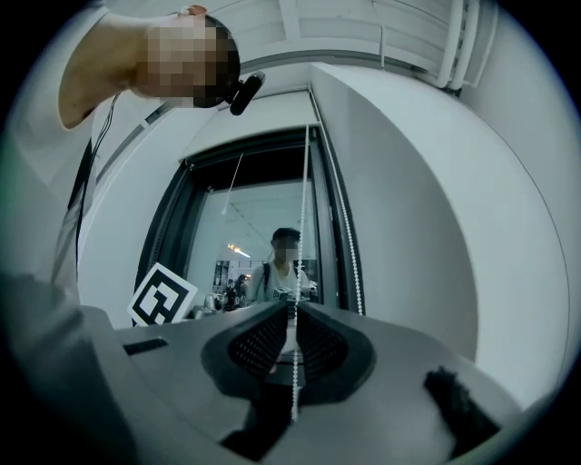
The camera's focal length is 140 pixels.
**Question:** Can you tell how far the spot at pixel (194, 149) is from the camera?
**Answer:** about 0.561 metres

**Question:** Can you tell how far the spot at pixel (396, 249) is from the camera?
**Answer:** about 0.131 metres

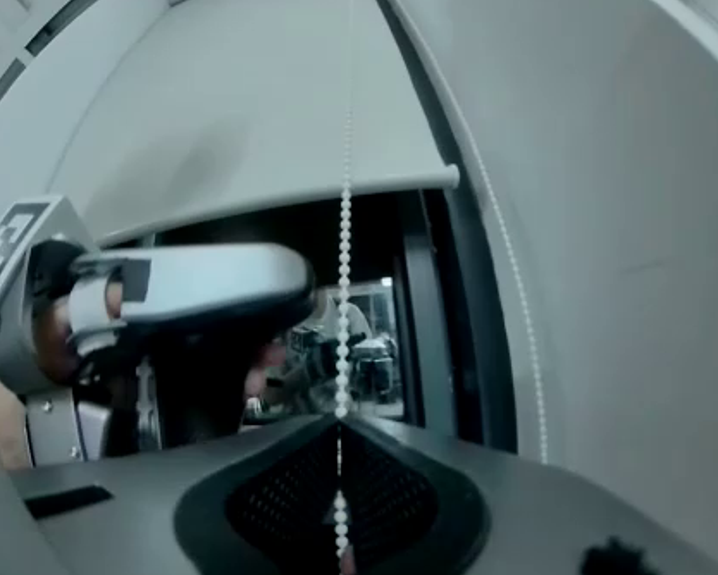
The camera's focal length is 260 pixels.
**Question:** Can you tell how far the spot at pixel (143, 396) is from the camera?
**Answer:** about 0.116 metres

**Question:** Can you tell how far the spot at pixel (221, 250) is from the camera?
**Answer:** about 0.108 metres

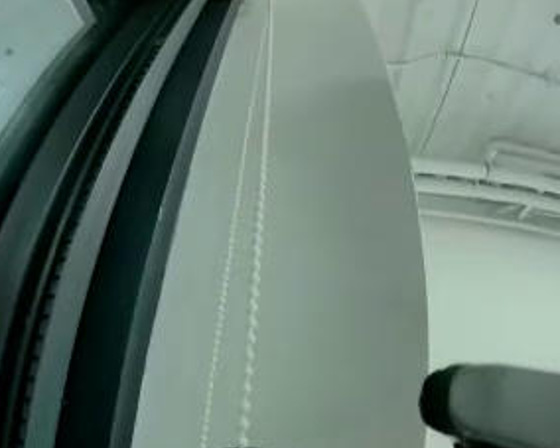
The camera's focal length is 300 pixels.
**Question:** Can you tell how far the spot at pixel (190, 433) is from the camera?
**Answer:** about 0.177 metres

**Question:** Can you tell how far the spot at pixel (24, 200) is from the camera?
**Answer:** about 0.208 metres

